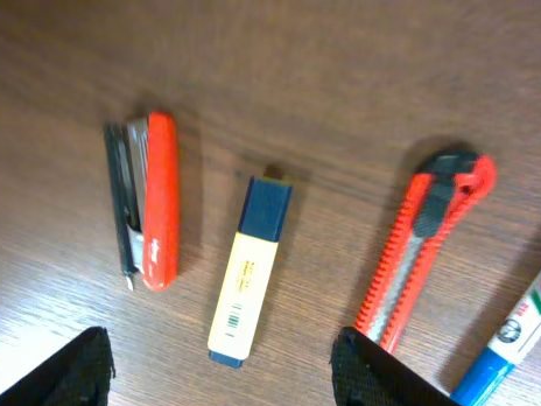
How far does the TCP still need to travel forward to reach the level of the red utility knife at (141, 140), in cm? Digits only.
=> 14.9
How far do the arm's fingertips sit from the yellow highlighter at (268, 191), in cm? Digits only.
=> 12.7
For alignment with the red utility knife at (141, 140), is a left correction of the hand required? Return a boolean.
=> True
